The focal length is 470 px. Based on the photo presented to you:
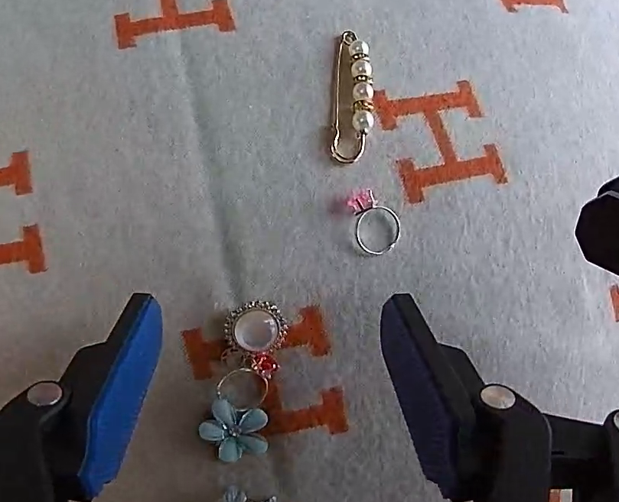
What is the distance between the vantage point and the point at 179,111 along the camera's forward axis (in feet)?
0.504

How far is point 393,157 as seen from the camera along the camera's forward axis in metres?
0.166

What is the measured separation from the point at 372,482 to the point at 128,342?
0.338ft

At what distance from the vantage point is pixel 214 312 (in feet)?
0.489

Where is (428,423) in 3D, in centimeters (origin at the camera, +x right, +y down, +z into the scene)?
(2.4, 3.5, 8.8)

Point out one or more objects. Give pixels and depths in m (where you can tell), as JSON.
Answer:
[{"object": "pink stone", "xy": [376, 227], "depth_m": 0.162}, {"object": "gold pearl pin", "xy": [356, 97], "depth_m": 0.162}, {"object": "red-stone ring", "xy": [245, 380]}]

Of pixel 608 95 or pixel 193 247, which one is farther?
pixel 608 95

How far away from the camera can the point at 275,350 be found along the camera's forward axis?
5.93 inches

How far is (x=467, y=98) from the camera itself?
0.175 meters

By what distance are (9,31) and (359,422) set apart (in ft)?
0.650

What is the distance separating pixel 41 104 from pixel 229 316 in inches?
4.02

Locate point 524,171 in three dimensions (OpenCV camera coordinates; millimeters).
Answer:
(88, -30, 176)

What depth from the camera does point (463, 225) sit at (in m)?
0.168

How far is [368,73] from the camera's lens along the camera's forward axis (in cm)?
16.3

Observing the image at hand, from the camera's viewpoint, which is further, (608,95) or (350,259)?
(608,95)

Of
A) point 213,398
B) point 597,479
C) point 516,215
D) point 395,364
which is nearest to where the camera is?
point 597,479

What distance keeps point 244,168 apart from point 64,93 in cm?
7.3

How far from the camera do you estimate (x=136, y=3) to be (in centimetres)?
15.5
